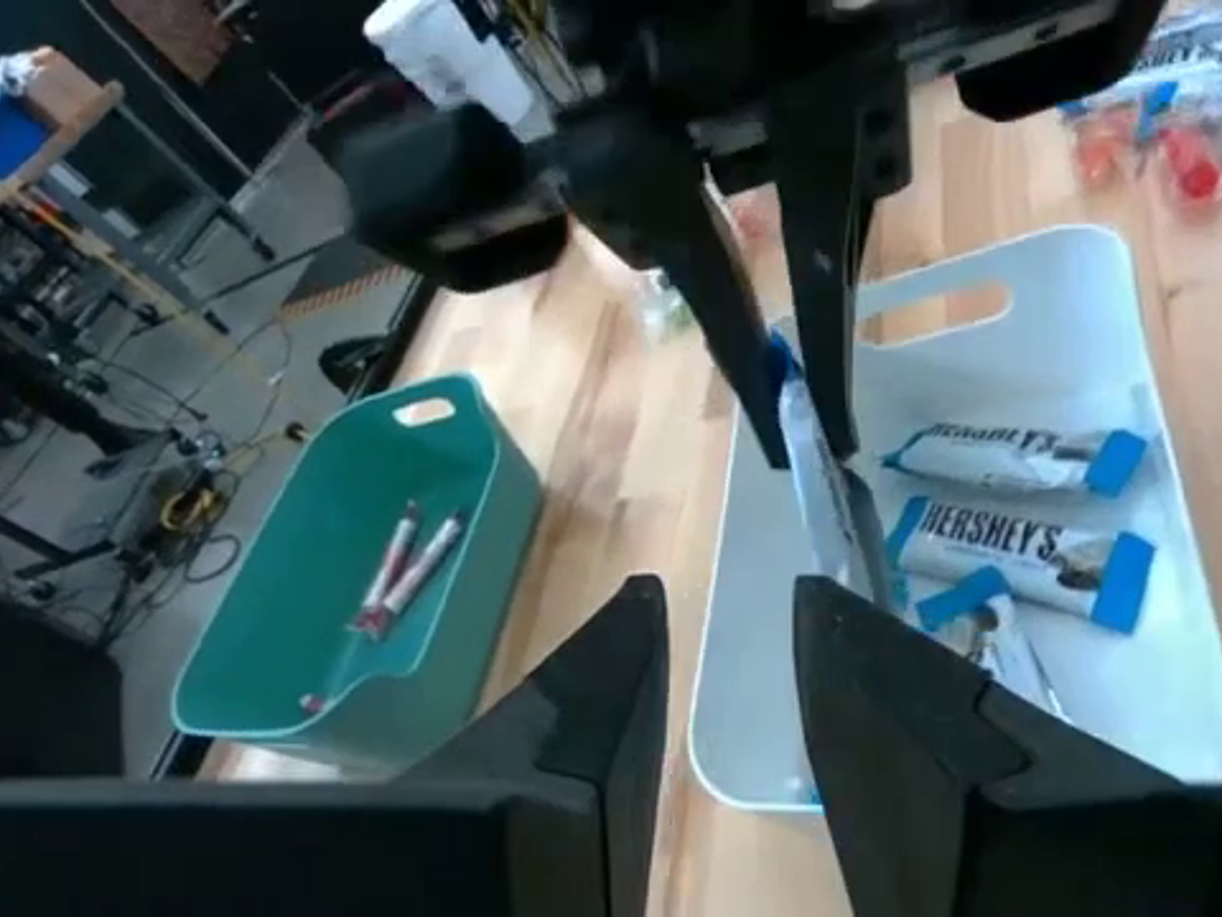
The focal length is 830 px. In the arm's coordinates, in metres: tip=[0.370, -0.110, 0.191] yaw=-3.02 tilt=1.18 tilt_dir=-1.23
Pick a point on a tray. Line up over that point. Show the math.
Tray: pixel (1083, 345)
Spot straight below the gripper: below the image
Gap right in the image ≈ 0.086 m
Gap up in the image ≈ 0.183 m
Image right, in the arm's axes = (cos(yaw), sin(yaw)) = (cos(-3.02), sin(-3.02)) = (-0.993, -0.121)
Image up, in the arm's axes = (-sin(yaw), cos(yaw)) = (0.121, -0.993)
Move = gap right · image right + gap up · image up = 0.086 · (-0.993, -0.121) + 0.183 · (0.121, -0.993) = (-0.063, -0.192) m
New position = tip + move = (0.370, -0.110) + (-0.063, -0.192) = (0.307, -0.302) m
Length of the move = √((-0.063)² + (-0.192)²) = 0.202 m
Lined up already (within 0.02 m)? 0.202 ≥ 0.02, so no
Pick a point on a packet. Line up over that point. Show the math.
Packet: pixel (803, 439)
Spot straight below the gripper: below the image
Gap right in the image ≈ 0.005 m
Gap up in the image ≈ 0.059 m
Image right, in the arm's axes = (cos(yaw), sin(yaw)) = (cos(-3.02), sin(-3.02)) = (-0.993, -0.121)
Image up, in the arm's axes = (-sin(yaw), cos(yaw)) = (0.121, -0.993)
Move = gap right · image right + gap up · image up = 0.005 · (-0.993, -0.121) + 0.059 · (0.121, -0.993) = (0.002, -0.059) m
New position = tip + move = (0.370, -0.110) + (0.002, -0.059) = (0.372, -0.169) m
Length of the move = √(0.002² + (-0.059)²) = 0.059 m
Lined up already (within 0.02 m)? 0.059 ≥ 0.02, so no
